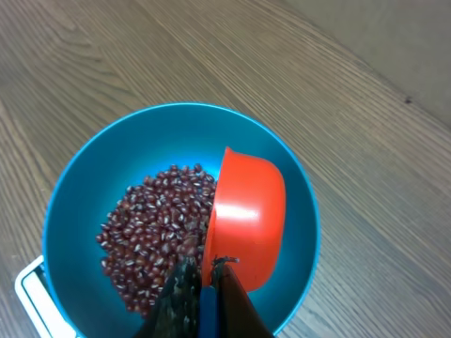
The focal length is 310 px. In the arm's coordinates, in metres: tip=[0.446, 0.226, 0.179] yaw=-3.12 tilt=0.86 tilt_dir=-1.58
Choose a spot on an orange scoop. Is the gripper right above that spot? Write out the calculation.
Orange scoop: pixel (245, 230)
Spot straight below the gripper: (203, 298)
Offset right in the picture ≈ 0.012 m
Offset up in the picture ≈ 0.018 m
Picture right, in the arm's axes = (cos(yaw), sin(yaw)) = (cos(-3.12), sin(-3.12)) = (-1.000, -0.022)
Picture up, in the arm's axes = (-sin(yaw), cos(yaw)) = (0.022, -1.000)
Move = offset right · picture right + offset up · picture up = 0.012 · (-1.000, -0.022) + 0.018 · (0.022, -1.000) = (-0.012, -0.018) m
Goal = tip + move = (0.446, 0.226) + (-0.012, -0.018) = (0.434, 0.208) m
Distance to move = √((-0.012)² + (-0.018)²) = 0.022 m
Lined up (within 0.02 m)? 0.022 ≥ 0.02, so no
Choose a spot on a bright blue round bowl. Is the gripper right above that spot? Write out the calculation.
Bright blue round bowl: pixel (180, 134)
Spot straight below the gripper: (203, 298)
Offset right in the picture ≈ -0.021 m
Offset up in the picture ≈ 0.116 m
Picture right, in the arm's axes = (cos(yaw), sin(yaw)) = (cos(-3.12), sin(-3.12)) = (-1.000, -0.022)
Picture up, in the arm's axes = (-sin(yaw), cos(yaw)) = (0.022, -1.000)
Move = offset right · picture right + offset up · picture up = -0.021 · (-1.000, -0.022) + 0.116 · (0.022, -1.000) = (0.024, -0.116) m
Goal = tip + move = (0.446, 0.226) + (0.024, -0.116) = (0.470, 0.110) m
Distance to move = √(0.024² + (-0.116)²) = 0.118 m
Lined up (within 0.02 m)? 0.118 ≥ 0.02, so no
